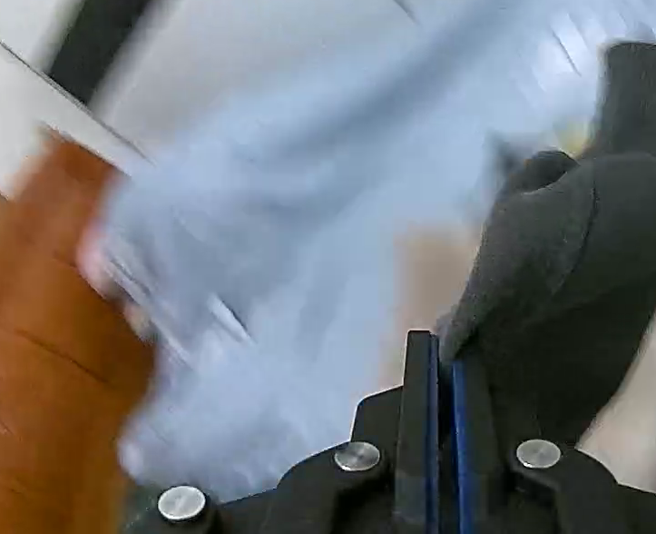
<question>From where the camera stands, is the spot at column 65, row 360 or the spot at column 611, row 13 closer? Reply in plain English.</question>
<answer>Looking at the spot at column 65, row 360 and the spot at column 611, row 13, the camera sits closer to the spot at column 611, row 13.</answer>
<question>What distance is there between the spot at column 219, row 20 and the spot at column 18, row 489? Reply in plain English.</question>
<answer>The real-world distance between the spot at column 219, row 20 and the spot at column 18, row 489 is approximately 53.2 inches.</answer>
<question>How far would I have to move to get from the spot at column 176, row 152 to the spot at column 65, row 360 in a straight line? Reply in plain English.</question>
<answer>The Euclidean distance from the spot at column 176, row 152 to the spot at column 65, row 360 measures 24.0 inches.</answer>
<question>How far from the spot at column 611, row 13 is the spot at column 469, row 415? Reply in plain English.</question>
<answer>Taking depth into account, the spot at column 469, row 415 and the spot at column 611, row 13 are 28.8 inches apart.</answer>
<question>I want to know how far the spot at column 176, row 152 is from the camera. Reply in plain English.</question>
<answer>From where the picture was taken, the spot at column 176, row 152 is about 45.5 inches away.</answer>
